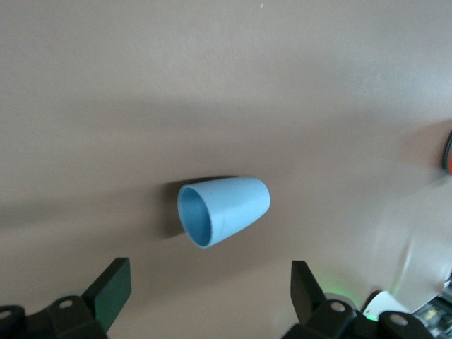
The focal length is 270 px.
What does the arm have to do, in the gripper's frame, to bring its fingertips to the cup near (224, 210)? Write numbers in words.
right one centimetre, up one centimetre, forward fifteen centimetres

